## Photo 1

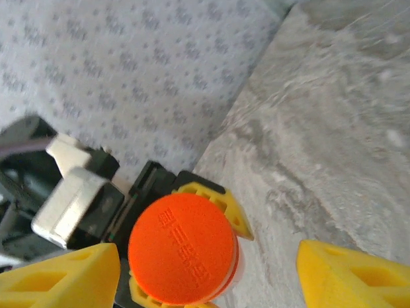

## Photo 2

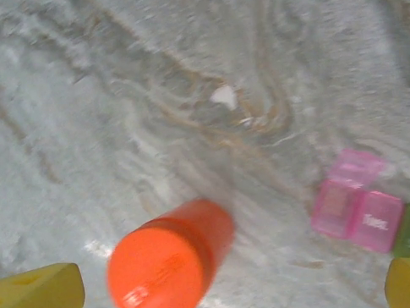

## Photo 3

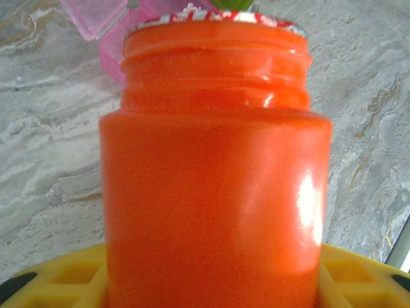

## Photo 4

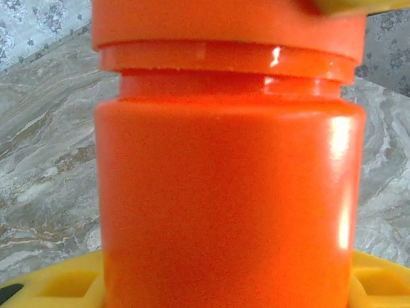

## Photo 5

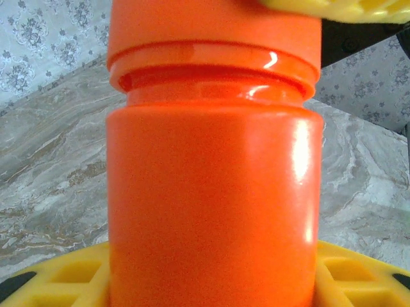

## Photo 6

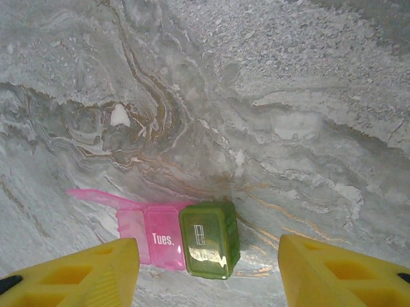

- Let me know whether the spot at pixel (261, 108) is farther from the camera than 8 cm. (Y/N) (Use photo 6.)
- Y
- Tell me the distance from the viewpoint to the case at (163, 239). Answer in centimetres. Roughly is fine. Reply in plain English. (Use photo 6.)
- The case at (163, 239) is at a depth of 16 cm.
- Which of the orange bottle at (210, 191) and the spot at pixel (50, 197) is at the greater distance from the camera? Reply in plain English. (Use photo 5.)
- Between the orange bottle at (210, 191) and the spot at pixel (50, 197), the one lying at greater depth is the spot at pixel (50, 197).
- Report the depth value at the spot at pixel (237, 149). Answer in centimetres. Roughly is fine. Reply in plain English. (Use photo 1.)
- Looking through the camera, the spot at pixel (237, 149) is about 63 cm away.
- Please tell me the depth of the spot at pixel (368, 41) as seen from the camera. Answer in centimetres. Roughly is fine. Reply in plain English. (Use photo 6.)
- The distance between the lens and the spot at pixel (368, 41) is 12 cm.
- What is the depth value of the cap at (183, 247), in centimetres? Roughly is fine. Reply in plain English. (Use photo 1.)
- The distance from the camera to the cap at (183, 247) is 12 cm.
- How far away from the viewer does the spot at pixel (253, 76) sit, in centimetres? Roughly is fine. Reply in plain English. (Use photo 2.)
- The spot at pixel (253, 76) sits 26 cm from the camera.
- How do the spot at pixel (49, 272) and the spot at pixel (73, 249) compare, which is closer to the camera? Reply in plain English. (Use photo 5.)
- Looking at the spot at pixel (49, 272) and the spot at pixel (73, 249), the camera sits closer to the spot at pixel (49, 272).
